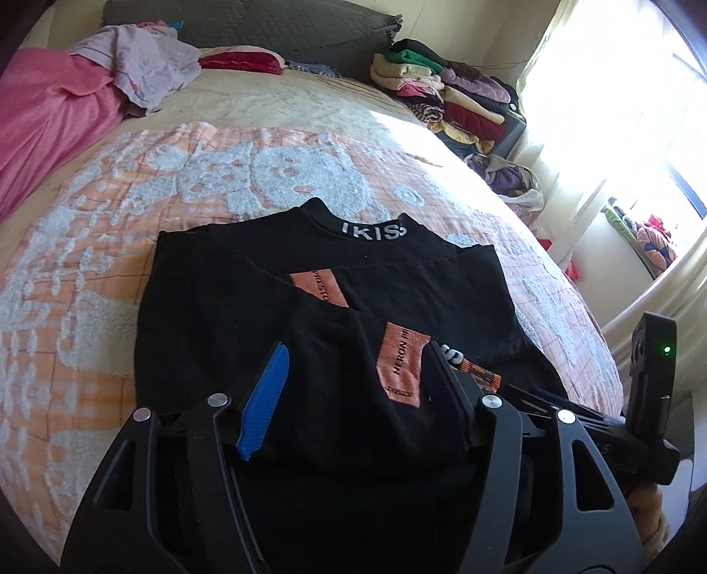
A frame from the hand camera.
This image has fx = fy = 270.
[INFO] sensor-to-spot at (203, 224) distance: 9.9 inches
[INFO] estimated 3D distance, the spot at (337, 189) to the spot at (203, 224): 8.1 inches
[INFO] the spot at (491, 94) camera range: 52.5 inches
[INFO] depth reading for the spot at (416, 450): 6.0 inches
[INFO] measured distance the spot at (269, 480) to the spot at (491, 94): 81.8 inches
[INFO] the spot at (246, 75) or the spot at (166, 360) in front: the spot at (166, 360)
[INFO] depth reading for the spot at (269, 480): 5.0 inches
